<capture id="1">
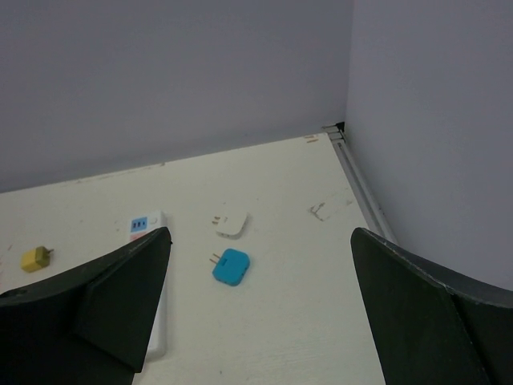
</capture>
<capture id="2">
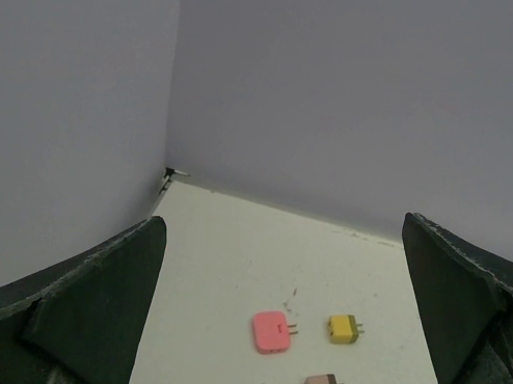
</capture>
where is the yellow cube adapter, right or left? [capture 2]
Right.
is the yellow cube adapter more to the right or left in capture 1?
Left.
